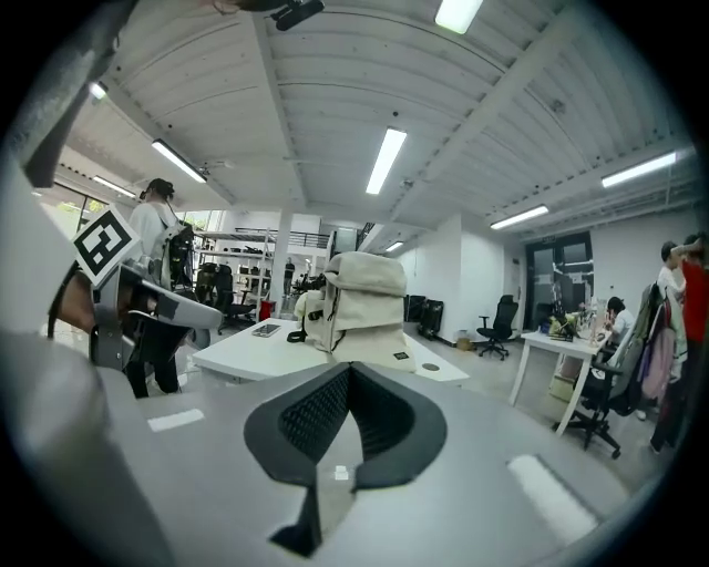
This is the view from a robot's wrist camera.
(1) Work out how far the backpack near x=356, y=298 is from the camera's viewpoint.
A) 35 cm
B) 50 cm
C) 24 cm
Solution: B) 50 cm
(2) Work out how far the spot at pixel x=253, y=348 is from the camera's viewpoint.
A) 32 cm
B) 14 cm
C) 21 cm
D) 48 cm
Solution: D) 48 cm
(3) Work out how far the spot at pixel x=365, y=292 is from the camera's viewpoint.
A) 52 cm
B) 94 cm
Solution: A) 52 cm
(4) Work out how far the spot at pixel x=327, y=131 is from the camera's viewpoint.
A) 255 cm
B) 161 cm
Solution: B) 161 cm
